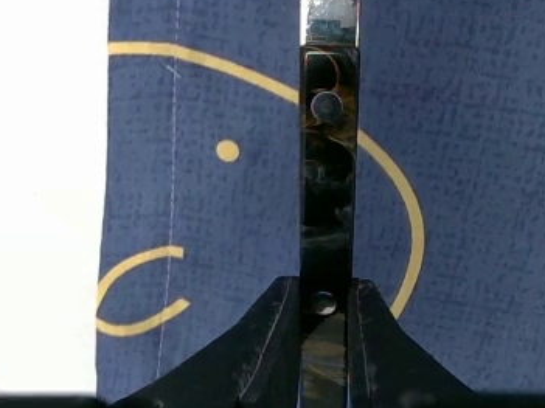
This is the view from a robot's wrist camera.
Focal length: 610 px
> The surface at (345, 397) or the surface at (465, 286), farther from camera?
The surface at (465, 286).
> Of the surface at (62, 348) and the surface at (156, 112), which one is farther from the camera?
The surface at (62, 348).
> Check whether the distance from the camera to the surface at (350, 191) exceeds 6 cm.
Yes.
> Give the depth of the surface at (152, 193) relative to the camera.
About 19.4 cm.
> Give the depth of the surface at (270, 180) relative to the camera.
About 18.4 cm.
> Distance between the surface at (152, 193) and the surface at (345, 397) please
About 8.8 cm.
